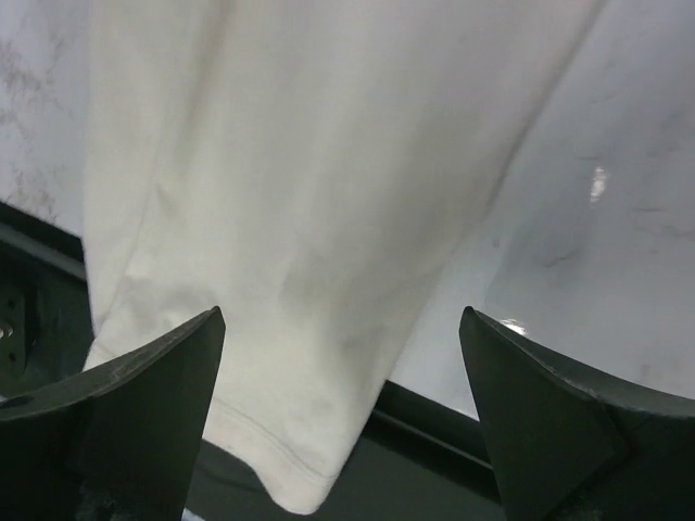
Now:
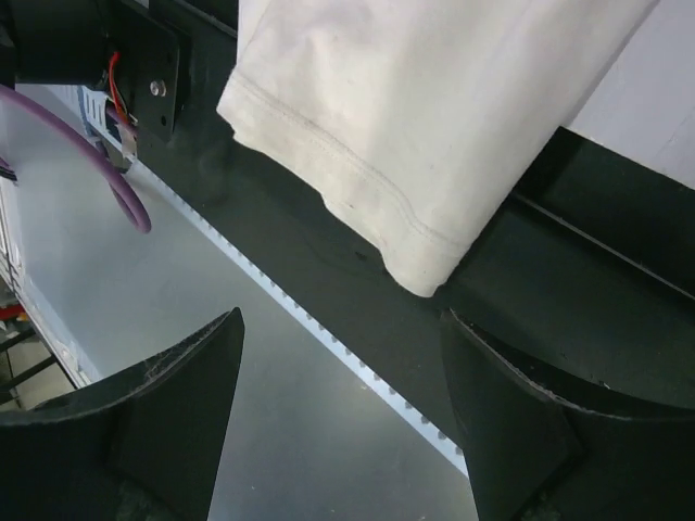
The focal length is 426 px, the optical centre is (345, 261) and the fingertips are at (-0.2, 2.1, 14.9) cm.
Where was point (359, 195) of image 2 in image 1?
[234, 437]
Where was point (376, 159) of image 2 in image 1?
[243, 408]
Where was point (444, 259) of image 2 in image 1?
[323, 490]
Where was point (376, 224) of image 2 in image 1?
[256, 460]
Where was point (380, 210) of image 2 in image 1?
[255, 449]
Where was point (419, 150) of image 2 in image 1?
[281, 401]
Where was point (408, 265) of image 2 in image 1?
[295, 498]
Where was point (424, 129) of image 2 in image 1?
[281, 386]
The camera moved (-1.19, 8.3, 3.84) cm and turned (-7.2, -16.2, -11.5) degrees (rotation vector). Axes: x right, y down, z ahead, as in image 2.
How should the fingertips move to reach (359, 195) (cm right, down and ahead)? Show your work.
Match in image 1: (234, 437)
Lens distortion: small
Without the rotation = (234, 437) rotated by (7.2, 16.2, 11.5) degrees = (333, 360)
Shift in y = 360 − 195 = 165 px
Pixels from centre = 360 − 261 = 99 px
Depth = (focal length × move down − pixels from centre × move ahead) / shift = (426 × 8.3 − 99 × 3.84) / 165 = (3535.8 − 380.16) / 165 = 3155.64 / 165 = 19.1 cm
Right of the camera = (x − centre x) × depth / focal length = (359 − 345) × 19.1 / 426 = 0.6 cm
Down from the camera = (y − centre y) × depth / focal length = (195 − 261) × 19.1 / 426 = -3.0 cm
From the fingertips = (right, down, depth) − fingertips = (0.6, -3.0, 19.1) − (-0.2, 2.1, 14.9) = (0.8, -5.1, 4.2) cm
Would the fingertips close on that exact spot? no
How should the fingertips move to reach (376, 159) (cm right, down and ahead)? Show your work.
Match in image 1: (243, 408)
Lens distortion: small
Without the rotation = (243, 408) rotated by (7.2, 16.2, 11.5) degrees = (346, 337)
Shift in y = 337 − 159 = 178 px
Pixels from centre = 337 − 261 = 76 px
Depth = (focal length × move down − pixels from centre × move ahead) / shift = (426 × 8.3 − 76 × 3.84) / 178 = (3535.8 − 291.84) / 178 = 3243.96 / 178 = 18.2 cm
Right of the camera = (x − centre x) × depth / focal length = (376 − 345) × 18.2 / 426 = 1.3 cm
Down from the camera = (y − centre y) × depth / focal length = (159 − 261) × 18.2 / 426 = -4.4 cm
From the fingertips = (right, down, depth) − fingertips = (1.3, -4.4, 18.2) − (-0.2, 2.1, 14.9) = (1.5, -6.5, 3.3) cm
Would the fingertips close on that exact spot? no
